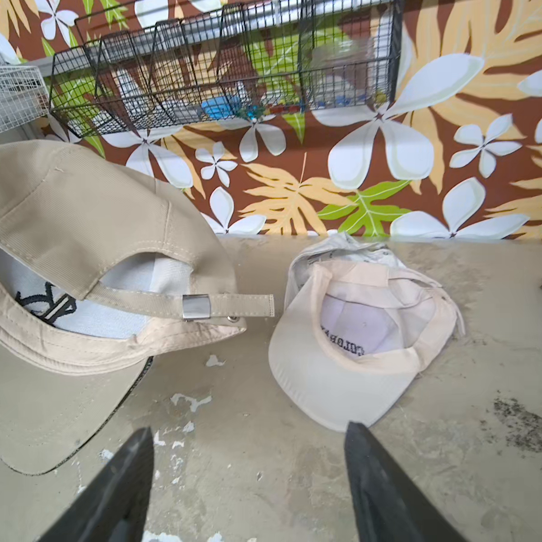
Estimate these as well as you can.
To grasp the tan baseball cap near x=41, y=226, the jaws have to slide left.
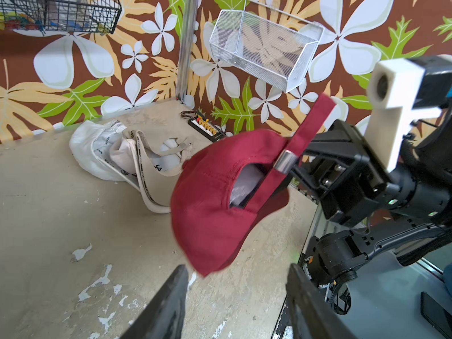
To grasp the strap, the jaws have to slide right.
